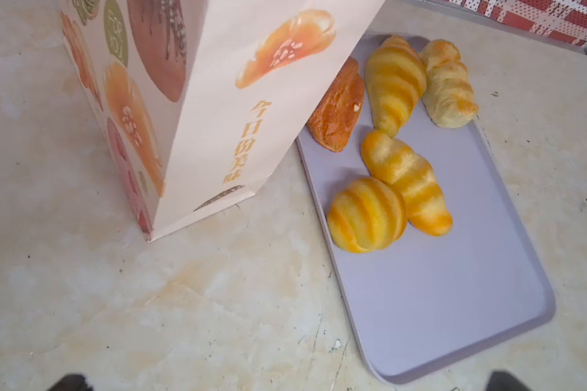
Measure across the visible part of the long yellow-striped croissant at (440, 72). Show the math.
Physical size: about 11.3 cm
Opposite edges: (431, 41), (457, 127)
Size in pixels = sqrt((457 - 431)^2 + (127 - 41)^2) = 90 px
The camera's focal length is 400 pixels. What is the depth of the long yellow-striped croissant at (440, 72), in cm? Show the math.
Depth = focal length * physical size / size in pixels = 400 * 11.3 / 90 = 50.2 cm
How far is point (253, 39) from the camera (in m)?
0.171
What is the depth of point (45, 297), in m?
0.303
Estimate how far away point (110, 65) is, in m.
0.261
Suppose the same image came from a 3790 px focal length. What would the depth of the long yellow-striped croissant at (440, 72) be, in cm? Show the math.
Depth = focal length * physical size / size in pixels = 3790 * 11.3 / 90 = 475.9 cm
